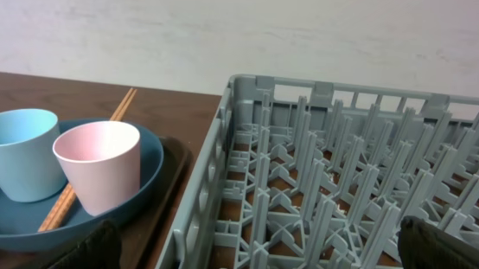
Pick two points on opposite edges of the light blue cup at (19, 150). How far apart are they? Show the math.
Actual size: about 10.0 cm
Edges: (14, 110), (26, 201)
Apparent size = sqrt((26 - 14)^2 + (201 - 110)^2) = 92 px
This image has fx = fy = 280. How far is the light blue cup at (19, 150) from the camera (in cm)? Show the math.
Depth = focal length * actual size / apparent size = 280 * 10.0 / 92 = 30.4 cm
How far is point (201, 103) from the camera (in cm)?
57.2
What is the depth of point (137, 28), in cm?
54.9
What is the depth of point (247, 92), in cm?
42.6
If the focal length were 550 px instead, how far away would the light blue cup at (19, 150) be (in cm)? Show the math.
Depth = focal length * actual size / apparent size = 550 * 10.0 / 92 = 59.8 cm
